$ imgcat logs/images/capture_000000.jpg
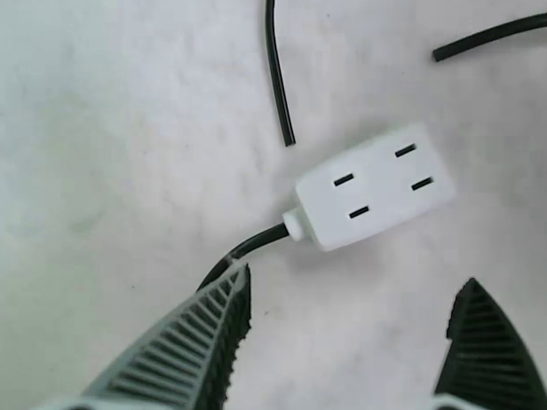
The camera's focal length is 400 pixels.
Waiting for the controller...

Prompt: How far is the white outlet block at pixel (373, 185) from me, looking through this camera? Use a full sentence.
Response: In this image, the depth of the white outlet block at pixel (373, 185) is roughly 12.9 centimetres.

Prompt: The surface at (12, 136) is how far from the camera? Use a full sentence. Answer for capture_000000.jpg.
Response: The distance between the camera and the surface at (12, 136) comes out to 17.4 centimetres.

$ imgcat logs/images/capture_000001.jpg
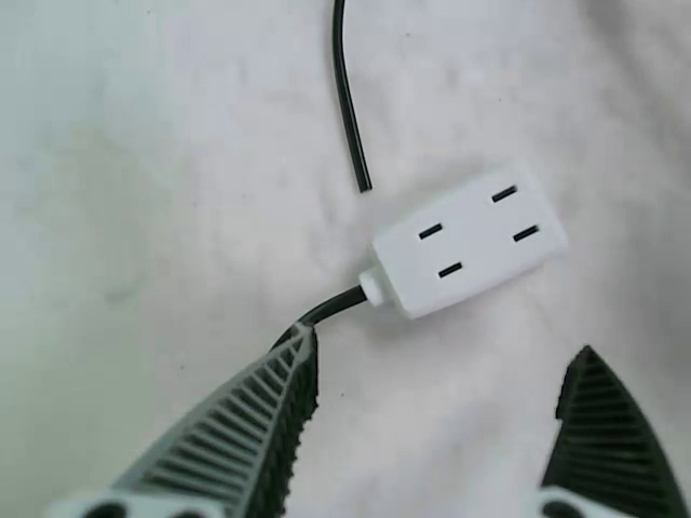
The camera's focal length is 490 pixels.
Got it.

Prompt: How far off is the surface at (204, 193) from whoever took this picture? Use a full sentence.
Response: The distance between the lens and the surface at (204, 193) is 16.4 centimetres.

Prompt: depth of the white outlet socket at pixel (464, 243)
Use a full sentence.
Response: The depth of the white outlet socket at pixel (464, 243) is 12.8 centimetres.

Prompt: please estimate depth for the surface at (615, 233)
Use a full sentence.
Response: From where the picture was taken, the surface at (615, 233) is about 13.9 centimetres away.

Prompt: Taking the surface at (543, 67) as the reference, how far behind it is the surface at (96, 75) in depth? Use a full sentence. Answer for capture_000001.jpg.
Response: The offset in depth of the surface at (96, 75) relative to the surface at (543, 67) is 3.0 centimetres.

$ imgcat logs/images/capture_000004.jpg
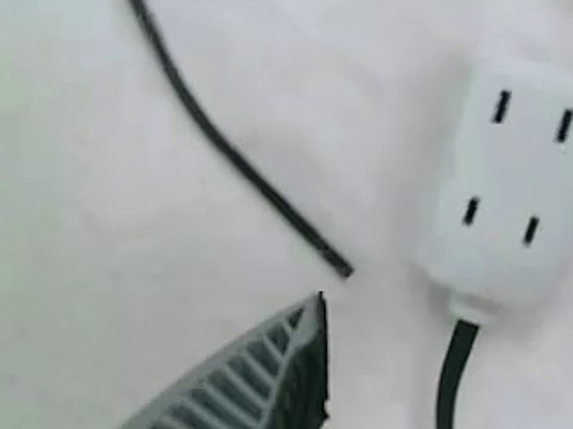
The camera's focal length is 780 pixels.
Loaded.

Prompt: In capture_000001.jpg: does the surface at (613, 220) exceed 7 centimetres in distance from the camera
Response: Yes

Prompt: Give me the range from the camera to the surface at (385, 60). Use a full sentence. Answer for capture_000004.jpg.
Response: The camera is separated from the surface at (385, 60) by 16.5 centimetres.

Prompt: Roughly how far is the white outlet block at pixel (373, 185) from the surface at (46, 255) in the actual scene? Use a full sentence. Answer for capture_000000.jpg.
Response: The distance of the white outlet block at pixel (373, 185) from the surface at (46, 255) is about 13.6 centimetres.

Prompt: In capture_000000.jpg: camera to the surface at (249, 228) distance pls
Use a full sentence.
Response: Relative to the camera, the surface at (249, 228) sits at a depth of 15.4 centimetres.

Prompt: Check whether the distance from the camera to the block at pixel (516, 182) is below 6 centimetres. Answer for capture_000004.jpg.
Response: No

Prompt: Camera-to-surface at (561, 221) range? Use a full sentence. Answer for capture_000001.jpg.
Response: The z-distance from the camera to the surface at (561, 221) is 14.2 centimetres.

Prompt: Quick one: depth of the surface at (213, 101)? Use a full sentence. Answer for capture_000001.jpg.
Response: The distance between the camera and the surface at (213, 101) comes out to 16.5 centimetres.

